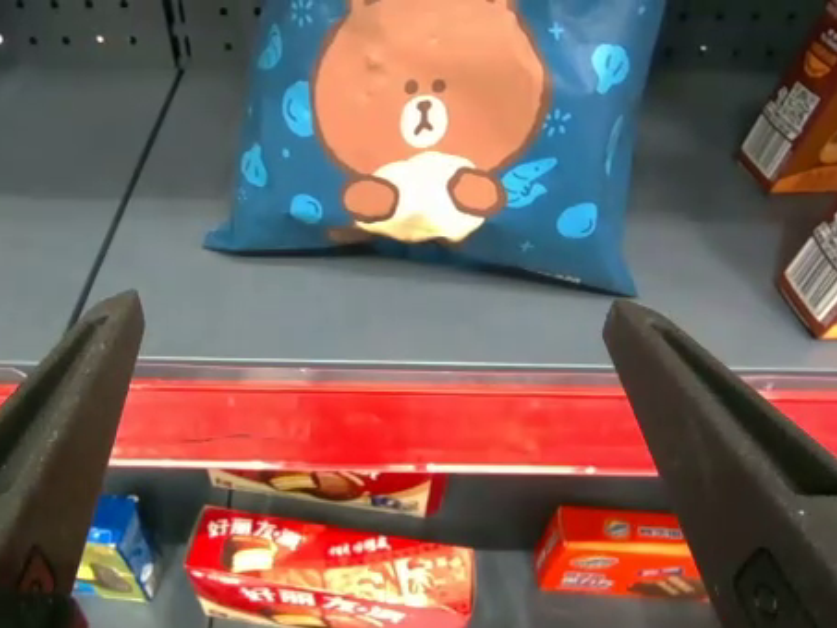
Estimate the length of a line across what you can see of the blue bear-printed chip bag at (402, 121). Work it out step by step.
Actual span ≈ 16.0 cm
Opposite edges: (250, 105), (632, 146)
Span in pixels = √((632 - 250)² + (146 - 105)²) = 384 px
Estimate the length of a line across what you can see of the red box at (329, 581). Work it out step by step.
Actual span ≈ 25.2 cm
Opposite edges: (188, 558), (472, 605)
Span in pixels = √((472 - 188)² + (605 - 558)²) = 288 px
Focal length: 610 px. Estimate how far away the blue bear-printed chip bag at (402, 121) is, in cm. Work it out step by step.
Depth = focal length · actual span / span in pixels = 610 · 16.0 / 384 = 25.4 cm
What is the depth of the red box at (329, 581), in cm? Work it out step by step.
Depth = focal length · actual span / span in pixels = 610 · 25.2 / 288 = 53.4 cm
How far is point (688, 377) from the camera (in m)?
0.096
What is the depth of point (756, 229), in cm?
34.5
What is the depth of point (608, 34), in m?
0.224
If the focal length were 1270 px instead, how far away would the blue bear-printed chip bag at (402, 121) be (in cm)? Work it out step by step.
Depth = focal length · actual span / span in pixels = 1270 · 16.0 / 384 = 52.9 cm
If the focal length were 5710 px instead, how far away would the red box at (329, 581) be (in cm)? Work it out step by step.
Depth = focal length · actual span / span in pixels = 5710 · 25.2 / 288 = 499.6 cm
